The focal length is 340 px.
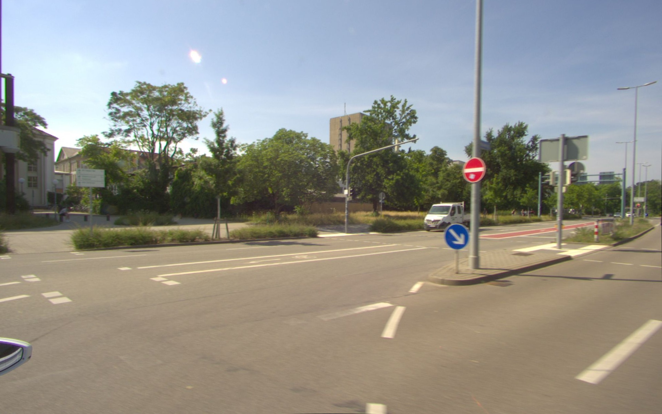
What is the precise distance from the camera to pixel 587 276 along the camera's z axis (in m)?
8.33

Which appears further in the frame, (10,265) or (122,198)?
(122,198)

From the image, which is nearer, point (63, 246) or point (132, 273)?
point (132, 273)

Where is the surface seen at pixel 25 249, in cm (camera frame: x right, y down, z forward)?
(-1243, 140, 1377)

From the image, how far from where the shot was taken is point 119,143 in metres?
49.0

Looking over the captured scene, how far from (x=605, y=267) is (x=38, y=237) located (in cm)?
2327

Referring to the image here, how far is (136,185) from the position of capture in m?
44.0

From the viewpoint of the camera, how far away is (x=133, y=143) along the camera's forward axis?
44954 mm

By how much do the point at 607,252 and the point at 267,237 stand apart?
16175 mm

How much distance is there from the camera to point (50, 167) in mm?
76779

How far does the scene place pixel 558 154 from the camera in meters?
14.2

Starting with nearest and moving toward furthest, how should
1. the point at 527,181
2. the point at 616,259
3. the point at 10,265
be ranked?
the point at 10,265 → the point at 616,259 → the point at 527,181

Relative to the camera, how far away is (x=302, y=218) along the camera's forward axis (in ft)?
103

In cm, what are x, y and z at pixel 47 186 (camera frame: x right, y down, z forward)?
(-6345, -567, 7550)

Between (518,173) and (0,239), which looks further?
(518,173)

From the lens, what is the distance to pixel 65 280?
767 cm

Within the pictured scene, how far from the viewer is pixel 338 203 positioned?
168 feet

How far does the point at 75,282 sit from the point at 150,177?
4231 centimetres

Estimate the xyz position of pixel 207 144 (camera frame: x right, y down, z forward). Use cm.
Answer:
(-658, -353, 1797)

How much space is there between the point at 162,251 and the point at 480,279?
12011mm

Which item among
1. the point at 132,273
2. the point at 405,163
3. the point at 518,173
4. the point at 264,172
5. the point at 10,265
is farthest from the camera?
the point at 518,173

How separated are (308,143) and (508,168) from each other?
174ft

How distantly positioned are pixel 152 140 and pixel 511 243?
157 ft
